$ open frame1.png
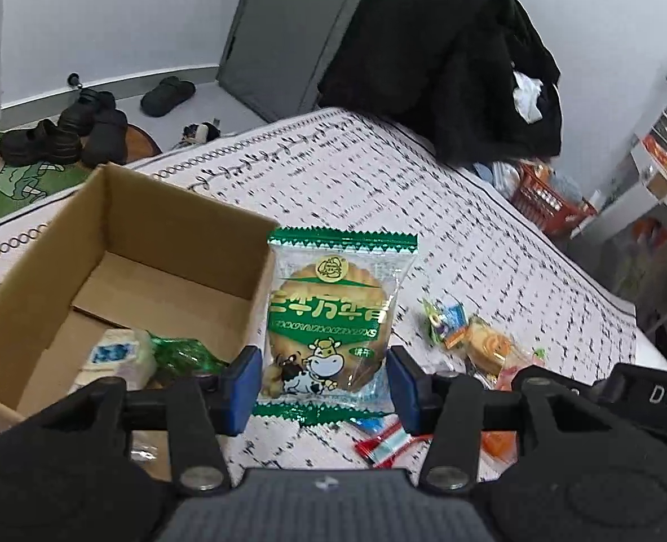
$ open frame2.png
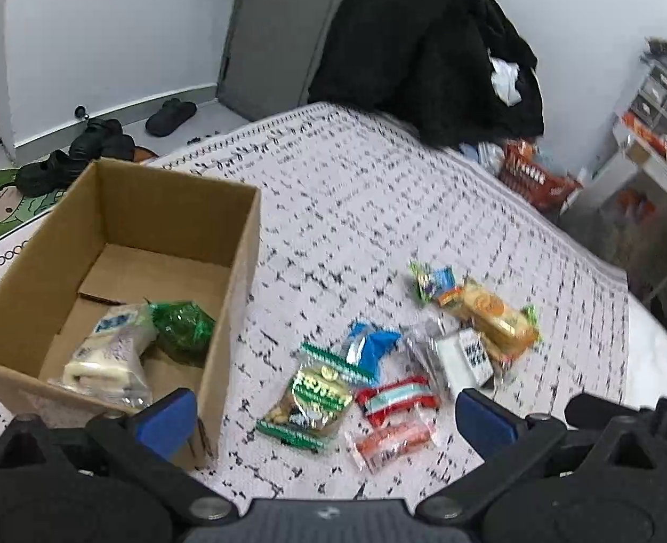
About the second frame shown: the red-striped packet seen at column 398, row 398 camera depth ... 29.6 centimetres.
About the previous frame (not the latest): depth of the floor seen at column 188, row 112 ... 135.9 centimetres.
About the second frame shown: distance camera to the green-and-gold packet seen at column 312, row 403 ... 27.3 centimetres.
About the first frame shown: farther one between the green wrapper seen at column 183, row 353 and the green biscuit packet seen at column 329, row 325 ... The green wrapper.
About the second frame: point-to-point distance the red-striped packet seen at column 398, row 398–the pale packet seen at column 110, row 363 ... 20.9 centimetres.
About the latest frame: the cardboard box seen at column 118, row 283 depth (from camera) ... 31.1 centimetres.
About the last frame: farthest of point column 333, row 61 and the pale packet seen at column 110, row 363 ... Point column 333, row 61.
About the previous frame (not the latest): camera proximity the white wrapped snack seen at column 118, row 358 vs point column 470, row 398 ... Point column 470, row 398.
